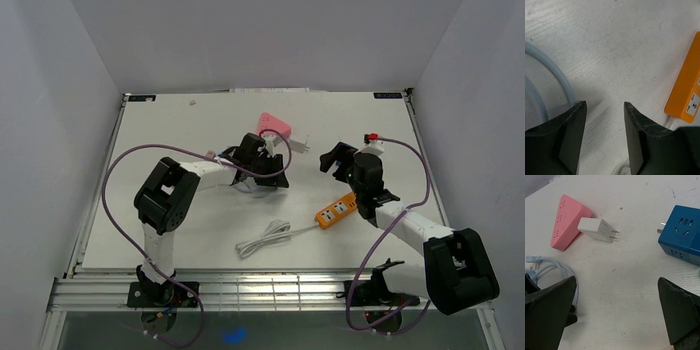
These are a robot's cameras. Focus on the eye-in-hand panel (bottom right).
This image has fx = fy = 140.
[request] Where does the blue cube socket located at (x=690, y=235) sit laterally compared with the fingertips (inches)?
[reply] Right 3.5 in.
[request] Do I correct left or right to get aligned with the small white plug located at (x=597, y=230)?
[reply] Left.
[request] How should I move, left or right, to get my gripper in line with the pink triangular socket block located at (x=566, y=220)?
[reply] Left.
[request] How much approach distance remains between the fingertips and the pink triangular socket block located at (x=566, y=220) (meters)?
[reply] 0.209 m.
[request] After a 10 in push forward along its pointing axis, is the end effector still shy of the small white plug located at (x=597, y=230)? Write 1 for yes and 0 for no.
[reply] 0
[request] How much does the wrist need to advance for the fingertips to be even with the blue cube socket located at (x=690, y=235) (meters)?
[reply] 0.059 m.
